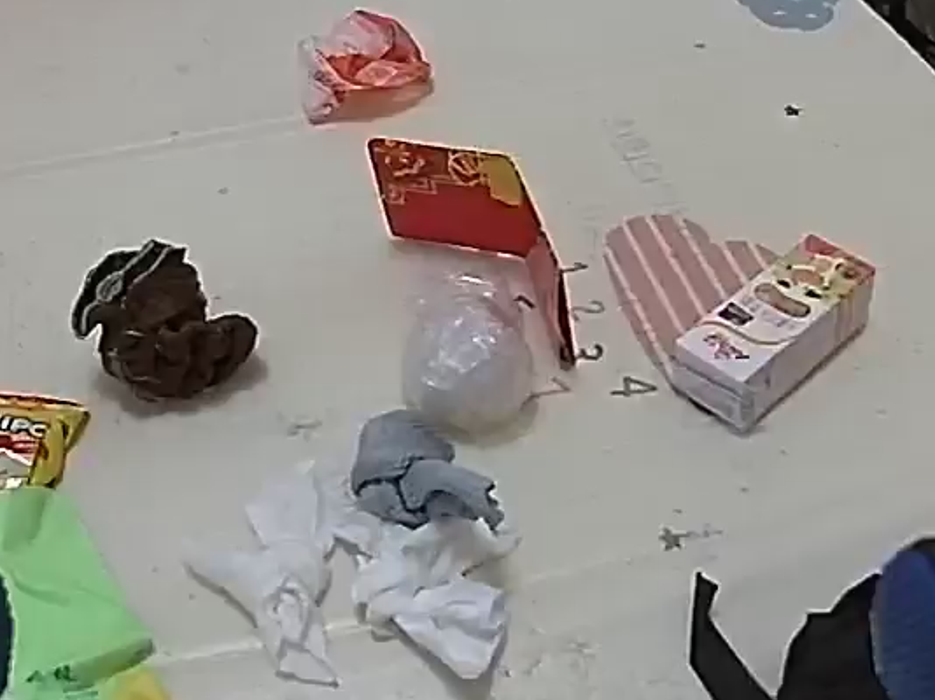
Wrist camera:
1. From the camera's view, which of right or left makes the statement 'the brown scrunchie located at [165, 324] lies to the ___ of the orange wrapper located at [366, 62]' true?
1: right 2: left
2
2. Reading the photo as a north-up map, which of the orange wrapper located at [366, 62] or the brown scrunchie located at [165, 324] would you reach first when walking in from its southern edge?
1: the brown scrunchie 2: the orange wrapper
1
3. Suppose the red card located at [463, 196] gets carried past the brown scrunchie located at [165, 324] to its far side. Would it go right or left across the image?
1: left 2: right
1
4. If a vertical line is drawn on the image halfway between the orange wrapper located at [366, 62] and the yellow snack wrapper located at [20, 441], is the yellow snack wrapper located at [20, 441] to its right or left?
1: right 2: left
2
